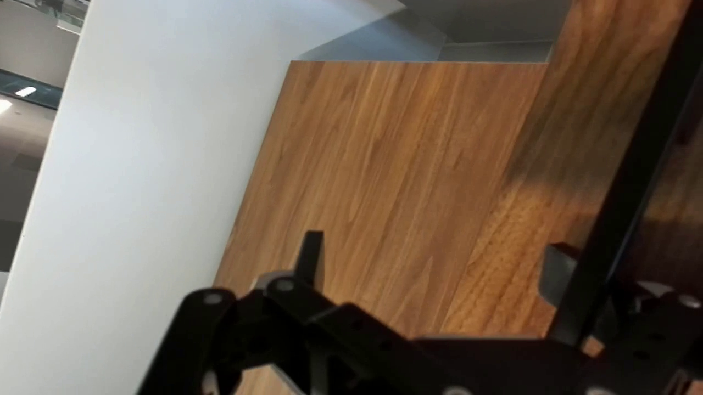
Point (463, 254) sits 0.345 metres from the camera.
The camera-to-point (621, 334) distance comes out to 0.088 metres.
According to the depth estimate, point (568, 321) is 0.125 metres from the camera.
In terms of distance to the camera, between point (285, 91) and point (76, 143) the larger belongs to point (285, 91).
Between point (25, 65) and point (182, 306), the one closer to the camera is point (182, 306).
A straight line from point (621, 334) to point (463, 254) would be 0.260 metres long.
